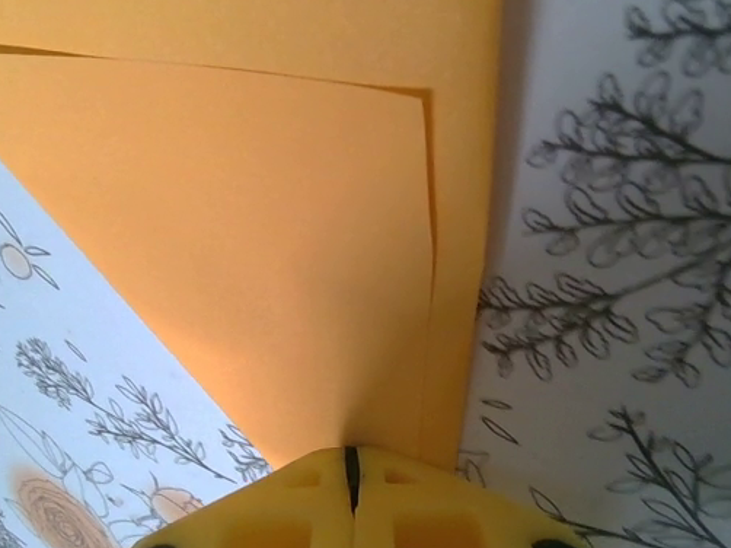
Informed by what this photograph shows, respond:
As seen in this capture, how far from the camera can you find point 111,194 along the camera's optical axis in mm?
88

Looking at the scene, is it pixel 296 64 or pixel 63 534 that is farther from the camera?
pixel 63 534

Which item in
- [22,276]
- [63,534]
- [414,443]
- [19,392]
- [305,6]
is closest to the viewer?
[305,6]

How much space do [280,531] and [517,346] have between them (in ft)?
0.124

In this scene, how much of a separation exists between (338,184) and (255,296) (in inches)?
0.97

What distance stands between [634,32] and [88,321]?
103 millimetres

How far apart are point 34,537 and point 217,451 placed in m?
0.109

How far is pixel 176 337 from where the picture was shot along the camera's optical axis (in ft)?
0.323

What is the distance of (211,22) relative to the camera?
6.7cm

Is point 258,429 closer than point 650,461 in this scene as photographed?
No

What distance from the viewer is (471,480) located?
0.086m

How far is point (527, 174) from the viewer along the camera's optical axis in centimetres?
6.2

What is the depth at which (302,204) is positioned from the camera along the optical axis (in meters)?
0.074

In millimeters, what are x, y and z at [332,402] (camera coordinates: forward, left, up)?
(88, 5, -20)

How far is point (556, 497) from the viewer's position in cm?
8.1

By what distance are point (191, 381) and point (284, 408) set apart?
21 millimetres

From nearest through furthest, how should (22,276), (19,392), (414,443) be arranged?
1. (414,443)
2. (22,276)
3. (19,392)

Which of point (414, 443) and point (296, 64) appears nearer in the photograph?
point (296, 64)

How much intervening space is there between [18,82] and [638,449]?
0.103m

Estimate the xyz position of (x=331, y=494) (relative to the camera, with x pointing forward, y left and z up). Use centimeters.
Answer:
(7.4, 0.4, -2.9)

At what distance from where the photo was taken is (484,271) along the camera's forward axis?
0.070 m

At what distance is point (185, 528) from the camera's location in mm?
66

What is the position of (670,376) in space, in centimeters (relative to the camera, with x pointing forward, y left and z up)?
(6.6, -3.5, -1.2)
